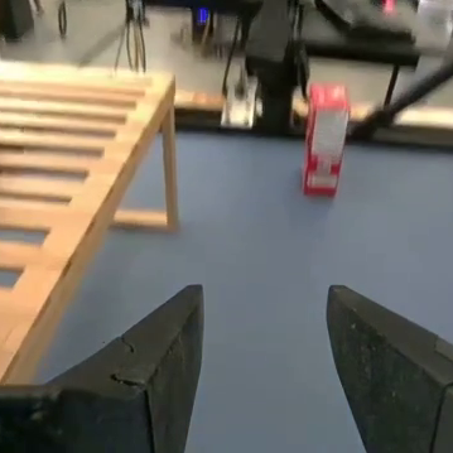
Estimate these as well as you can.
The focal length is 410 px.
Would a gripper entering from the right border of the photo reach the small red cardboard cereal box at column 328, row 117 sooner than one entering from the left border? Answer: Yes
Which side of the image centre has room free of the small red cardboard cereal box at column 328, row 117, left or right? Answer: Left
